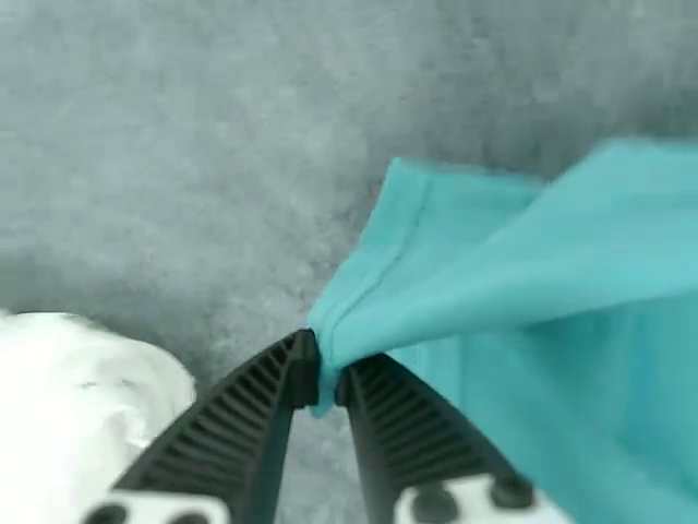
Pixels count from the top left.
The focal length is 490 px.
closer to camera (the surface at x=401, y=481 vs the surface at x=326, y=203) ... the surface at x=401, y=481
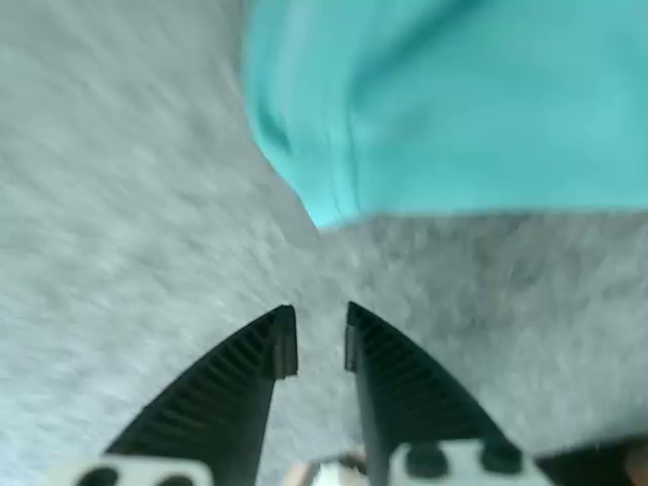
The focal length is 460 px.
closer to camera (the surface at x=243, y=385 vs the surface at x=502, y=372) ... the surface at x=243, y=385
